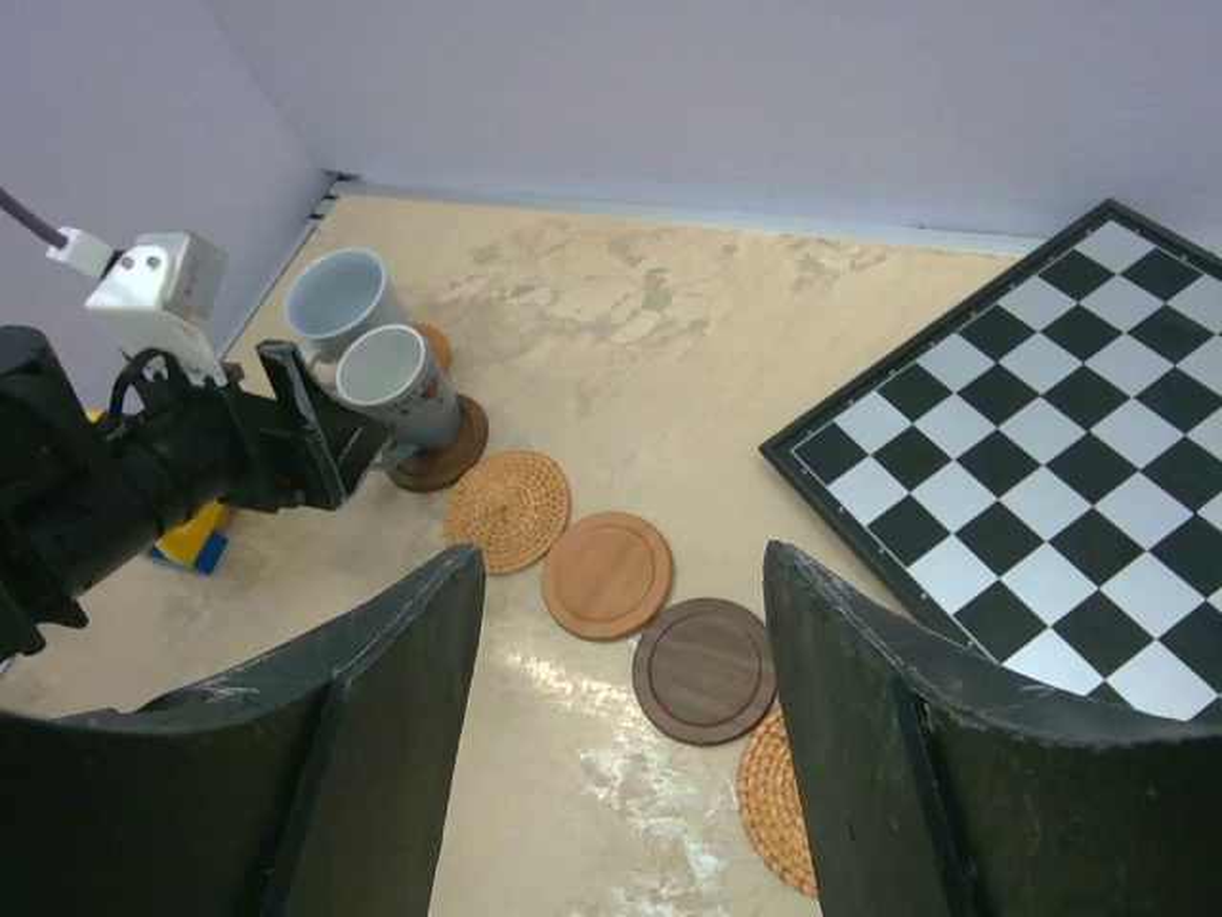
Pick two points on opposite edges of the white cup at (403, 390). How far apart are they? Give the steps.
Real size: about 10.1 cm
Edges: (356, 340), (451, 442)
Apparent size = sqrt((451 - 356)^2 + (442 - 340)^2) = 139 px
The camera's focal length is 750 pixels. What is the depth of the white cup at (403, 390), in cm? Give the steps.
Depth = focal length * real size / apparent size = 750 * 10.1 / 139 = 54.5 cm
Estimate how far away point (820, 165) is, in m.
0.59
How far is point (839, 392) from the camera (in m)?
0.51
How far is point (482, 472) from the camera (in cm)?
56.7
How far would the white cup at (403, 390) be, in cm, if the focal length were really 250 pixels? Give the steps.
Depth = focal length * real size / apparent size = 250 * 10.1 / 139 = 18.2 cm
